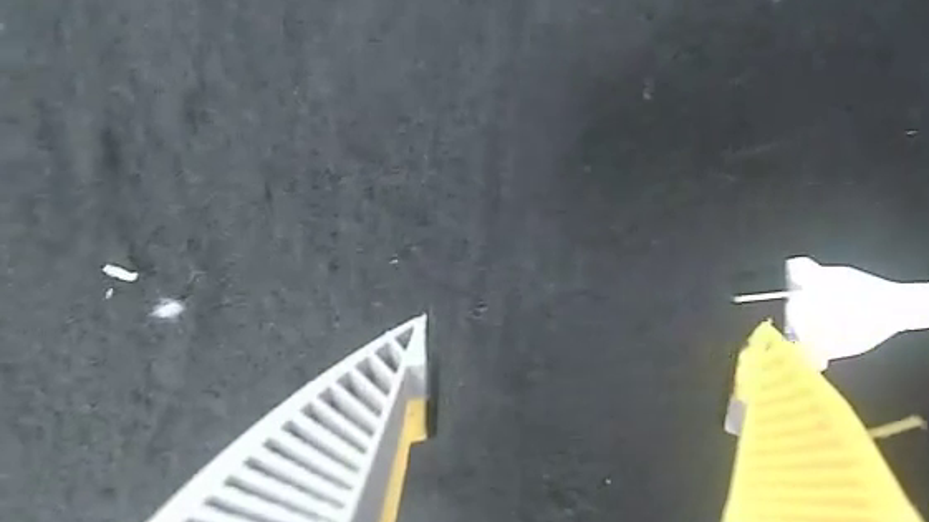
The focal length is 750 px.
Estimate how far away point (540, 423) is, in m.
0.172
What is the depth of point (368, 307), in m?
0.165
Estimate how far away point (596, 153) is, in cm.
15.5
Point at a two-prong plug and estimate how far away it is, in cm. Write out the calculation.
Position in the image: (863, 307)
Edges: (847, 357), (861, 271)
Span in pixels = √((861 - 847)² + (357 - 271)²) = 87 px
True span ≈ 2.0 cm
Depth = focal length · true span / span in pixels = 750 · 2.0 / 87 = 17.2 cm
